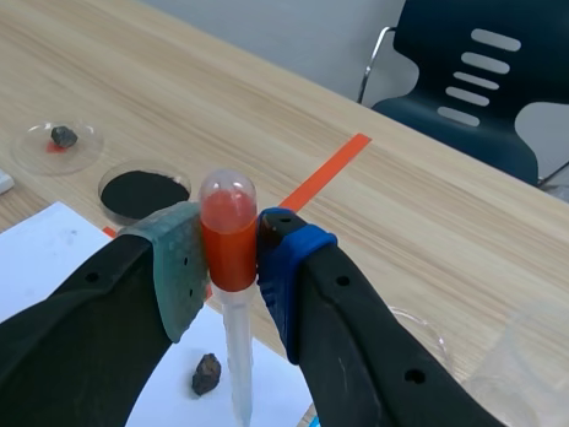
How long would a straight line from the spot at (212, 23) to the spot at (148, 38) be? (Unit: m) Roughly 0.596 meters.
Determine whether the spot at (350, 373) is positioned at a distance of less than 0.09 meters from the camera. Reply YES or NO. YES.
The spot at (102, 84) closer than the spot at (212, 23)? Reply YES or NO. YES.
